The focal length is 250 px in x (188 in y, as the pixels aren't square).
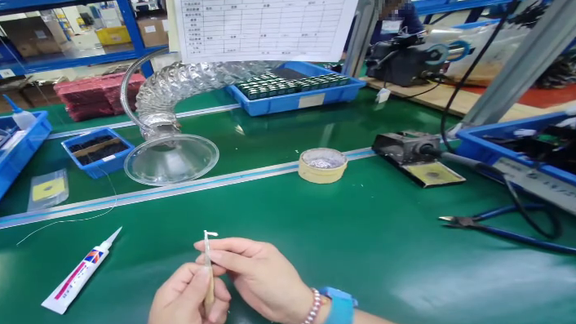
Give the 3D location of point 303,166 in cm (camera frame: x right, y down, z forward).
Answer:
(2.4, 1.2, 52.7)

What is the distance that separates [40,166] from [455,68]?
4.304ft

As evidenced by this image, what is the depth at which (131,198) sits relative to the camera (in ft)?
1.451

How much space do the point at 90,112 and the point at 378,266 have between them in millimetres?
970

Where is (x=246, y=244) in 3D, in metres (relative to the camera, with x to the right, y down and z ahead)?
(-0.043, 0.115, 0.267)

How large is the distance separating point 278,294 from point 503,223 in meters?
0.404

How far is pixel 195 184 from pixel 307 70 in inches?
33.42

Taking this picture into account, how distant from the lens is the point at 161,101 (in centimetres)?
47.3

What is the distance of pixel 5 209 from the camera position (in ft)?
1.248

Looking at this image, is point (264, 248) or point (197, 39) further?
point (197, 39)

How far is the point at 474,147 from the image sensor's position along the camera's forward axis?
0.595m

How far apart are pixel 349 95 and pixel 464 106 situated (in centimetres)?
28.5

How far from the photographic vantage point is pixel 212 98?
106.9 cm

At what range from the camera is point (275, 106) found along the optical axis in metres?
0.797

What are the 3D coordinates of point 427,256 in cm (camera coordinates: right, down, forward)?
(17.9, 17.2, 42.3)

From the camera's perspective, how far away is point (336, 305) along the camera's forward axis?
0.254 metres

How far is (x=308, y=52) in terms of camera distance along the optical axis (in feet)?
1.175

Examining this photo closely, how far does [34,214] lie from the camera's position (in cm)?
37.4

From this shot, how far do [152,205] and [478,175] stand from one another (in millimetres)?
600
